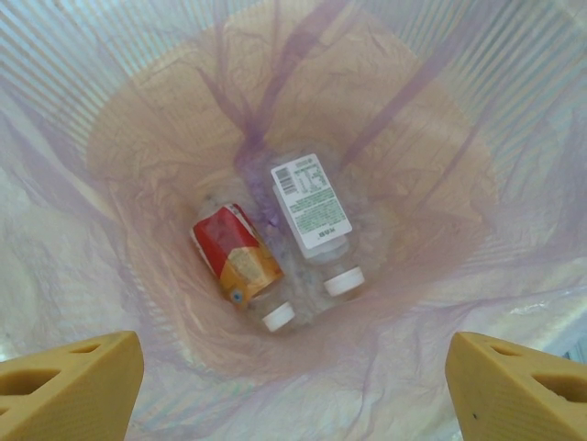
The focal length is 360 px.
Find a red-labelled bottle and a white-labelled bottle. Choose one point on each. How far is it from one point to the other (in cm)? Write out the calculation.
Red-labelled bottle: at (237, 253), depth ≈ 35.0 cm
White-labelled bottle: at (312, 207), depth ≈ 37.8 cm
Gap in the image plane ≈ 8.7 cm
Depth gap = 37.8 - 35.0 = 2.8 cm
Total distance = sqrt(gap in the image plane^2 + depth gap^2) = sqrt(8.7^2 + 2.8^2) = 9.1 cm
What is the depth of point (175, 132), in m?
0.313
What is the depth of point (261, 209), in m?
0.418
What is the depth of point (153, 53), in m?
0.237
